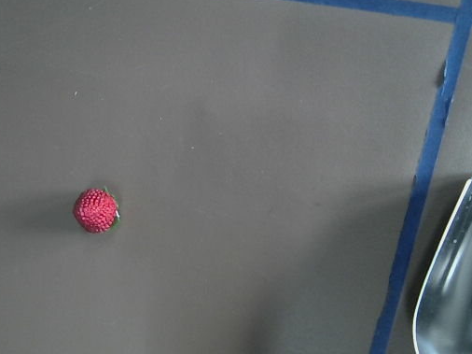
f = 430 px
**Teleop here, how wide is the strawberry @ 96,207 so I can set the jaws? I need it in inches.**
1.2 inches

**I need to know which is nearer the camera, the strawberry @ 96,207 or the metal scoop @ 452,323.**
the metal scoop

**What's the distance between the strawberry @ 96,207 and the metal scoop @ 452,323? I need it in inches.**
9.5 inches

